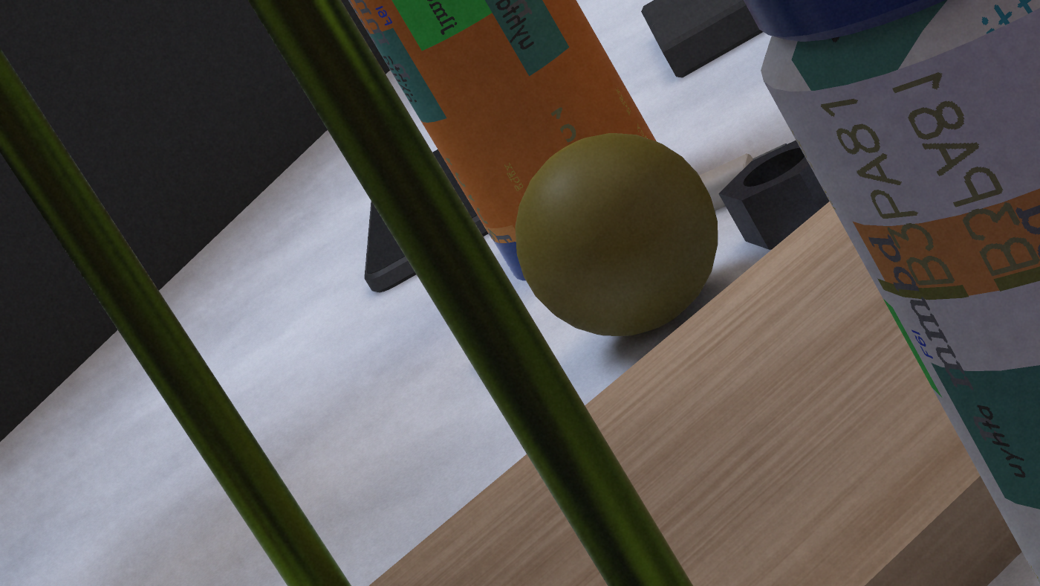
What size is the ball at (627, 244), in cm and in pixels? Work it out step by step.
True span: about 5.6 cm
Opposite edges: (545, 162), (688, 305)
Span in the image = sqrt((688 - 545)^2 + (305 - 162)^2) = 202 px
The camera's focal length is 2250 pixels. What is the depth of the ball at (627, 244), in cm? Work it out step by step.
Depth = focal length * true span / span in the image = 2250 * 5.6 / 202 = 62.4 cm
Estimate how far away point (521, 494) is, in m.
0.527
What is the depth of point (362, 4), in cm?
71.6
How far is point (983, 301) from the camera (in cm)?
31.0
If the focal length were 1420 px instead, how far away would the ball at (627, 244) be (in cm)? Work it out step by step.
Depth = focal length * true span / span in the image = 1420 * 5.6 / 202 = 39.4 cm
